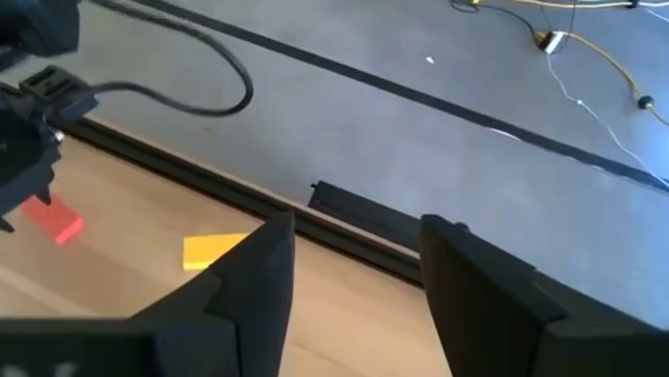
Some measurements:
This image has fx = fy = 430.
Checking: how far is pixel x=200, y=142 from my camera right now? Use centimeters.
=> 151.7
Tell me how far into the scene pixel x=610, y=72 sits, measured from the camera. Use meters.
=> 2.213
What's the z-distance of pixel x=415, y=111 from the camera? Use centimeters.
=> 180.2
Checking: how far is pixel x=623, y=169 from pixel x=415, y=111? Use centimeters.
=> 90.1
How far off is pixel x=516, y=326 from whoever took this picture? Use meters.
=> 0.067
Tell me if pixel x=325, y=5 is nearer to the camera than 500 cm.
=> yes
